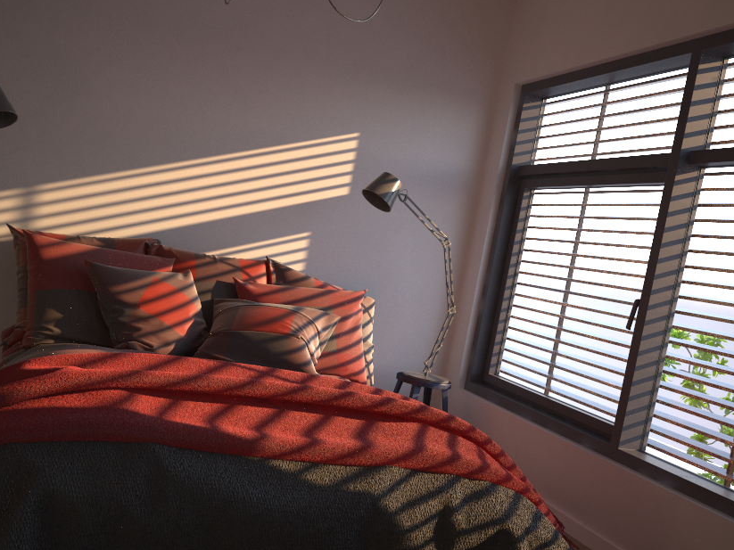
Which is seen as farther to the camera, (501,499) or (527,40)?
(527,40)

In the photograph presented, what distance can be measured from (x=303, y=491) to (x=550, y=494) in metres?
1.88

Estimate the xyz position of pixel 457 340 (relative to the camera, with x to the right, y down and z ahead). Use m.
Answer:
(0.59, 0.42, 5.13)

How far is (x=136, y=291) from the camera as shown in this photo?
146 inches

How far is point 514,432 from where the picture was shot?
433 cm

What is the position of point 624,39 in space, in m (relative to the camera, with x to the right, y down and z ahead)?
(1.28, -1.17, 4.01)

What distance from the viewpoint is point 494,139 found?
5.10m

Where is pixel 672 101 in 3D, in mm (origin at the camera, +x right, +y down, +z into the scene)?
(1470, -833, 3857)

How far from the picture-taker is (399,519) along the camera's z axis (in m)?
2.56

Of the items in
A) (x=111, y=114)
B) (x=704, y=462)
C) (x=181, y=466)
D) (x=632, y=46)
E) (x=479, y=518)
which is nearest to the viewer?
(x=181, y=466)

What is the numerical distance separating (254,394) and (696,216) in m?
2.17

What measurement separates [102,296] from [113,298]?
2.3 inches

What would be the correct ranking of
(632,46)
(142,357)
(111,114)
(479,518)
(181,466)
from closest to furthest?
1. (181,466)
2. (479,518)
3. (142,357)
4. (632,46)
5. (111,114)

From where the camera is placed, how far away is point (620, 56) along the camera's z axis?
406cm

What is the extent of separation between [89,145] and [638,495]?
3293mm

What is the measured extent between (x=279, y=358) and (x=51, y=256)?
120 centimetres

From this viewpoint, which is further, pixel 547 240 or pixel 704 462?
pixel 547 240

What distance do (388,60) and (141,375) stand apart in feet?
9.72

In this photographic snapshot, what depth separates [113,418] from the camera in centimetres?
237

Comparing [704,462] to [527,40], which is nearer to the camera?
[704,462]

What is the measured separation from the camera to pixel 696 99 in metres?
3.57

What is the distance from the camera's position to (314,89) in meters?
4.74

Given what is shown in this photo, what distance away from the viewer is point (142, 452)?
2.34m
